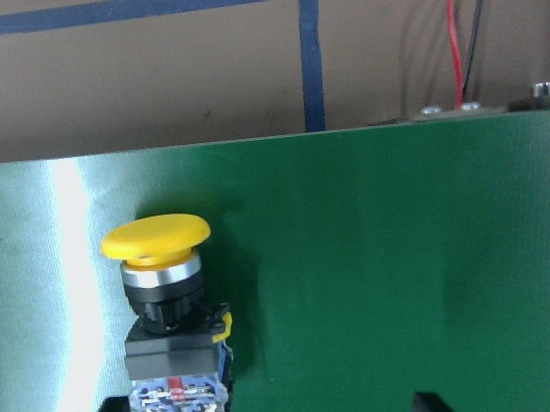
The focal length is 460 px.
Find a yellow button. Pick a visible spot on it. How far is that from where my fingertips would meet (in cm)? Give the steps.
Where the fingertips would meet: at (268, 404), depth ≈ 16.0 cm
Yellow button: at (158, 240), depth ≈ 15.8 cm
Forward = object depth - fingertip depth = 15.8 - 16.0 = -0.2 cm
Right of the fingertips ≈ -3.8 cm
Down from the fingertips ≈ -5.7 cm
Distance = √(forward² + right² + down²) = √((-0.2)² + (-3.8)² + (-5.7)²) = 6.9 cm
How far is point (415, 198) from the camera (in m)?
0.18
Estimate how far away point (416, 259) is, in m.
0.18
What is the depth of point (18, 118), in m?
0.25
